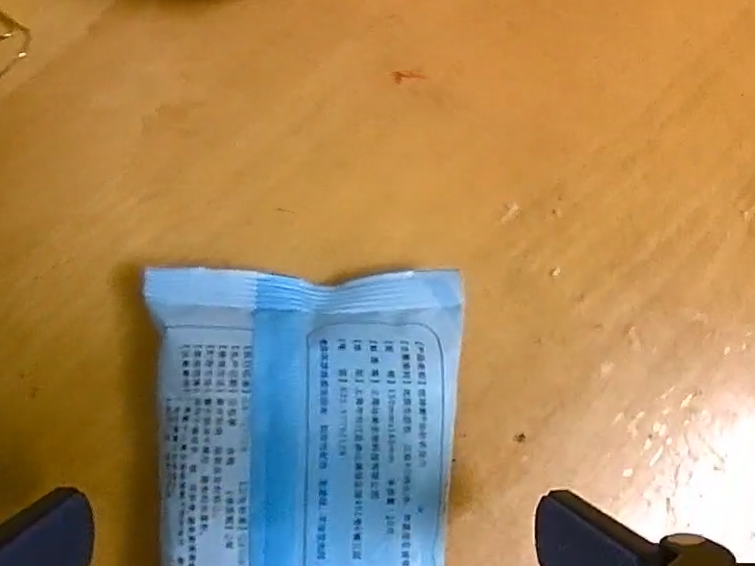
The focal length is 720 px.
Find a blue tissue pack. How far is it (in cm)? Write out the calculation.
Position in the image: (303, 404)
Edges: (162, 488), (448, 477)
Size in the image = sqrt((448 - 162)^2 + (488 - 477)^2) = 286 px
Physical size ≈ 6.5 cm
Distance from the camera = focal length * physical size / size in the image = 720 * 6.5 / 286 = 16.4 cm
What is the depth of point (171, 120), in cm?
18.6
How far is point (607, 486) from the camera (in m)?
0.176
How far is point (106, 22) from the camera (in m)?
0.190
